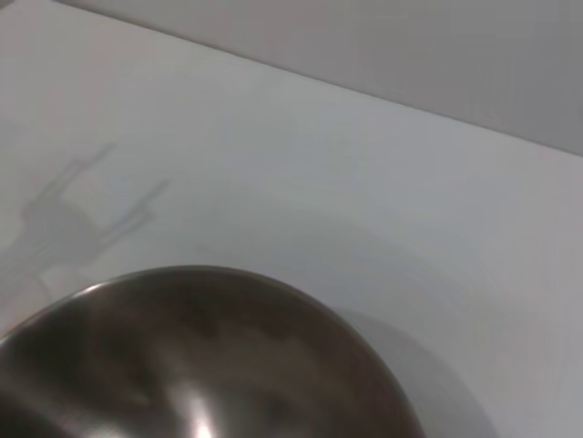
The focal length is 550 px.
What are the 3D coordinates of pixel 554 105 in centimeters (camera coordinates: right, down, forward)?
(15.2, -6.8, 33.0)

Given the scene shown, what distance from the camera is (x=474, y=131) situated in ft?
1.229

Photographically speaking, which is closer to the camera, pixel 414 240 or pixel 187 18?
pixel 414 240

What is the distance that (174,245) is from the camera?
36.1cm

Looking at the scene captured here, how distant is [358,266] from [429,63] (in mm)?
141

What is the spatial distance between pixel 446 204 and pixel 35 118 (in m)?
0.340

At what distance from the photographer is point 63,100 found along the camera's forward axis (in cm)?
46.9

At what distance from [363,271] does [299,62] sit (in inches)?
7.36

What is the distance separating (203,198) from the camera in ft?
1.249

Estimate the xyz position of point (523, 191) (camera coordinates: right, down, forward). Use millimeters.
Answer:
(139, -18, 342)

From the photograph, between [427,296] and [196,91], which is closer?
[427,296]

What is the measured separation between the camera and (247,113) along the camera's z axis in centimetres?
42.5

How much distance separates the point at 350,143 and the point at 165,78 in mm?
180

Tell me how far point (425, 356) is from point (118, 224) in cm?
21.9

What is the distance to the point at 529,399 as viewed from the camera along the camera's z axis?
0.273m

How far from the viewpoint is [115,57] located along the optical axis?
1.620 ft

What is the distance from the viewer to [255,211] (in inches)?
14.45

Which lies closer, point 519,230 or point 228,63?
point 519,230

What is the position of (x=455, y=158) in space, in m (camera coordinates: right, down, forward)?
(0.104, -0.041, 0.365)

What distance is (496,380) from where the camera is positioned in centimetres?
28.1

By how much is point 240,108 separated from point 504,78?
7.63 inches
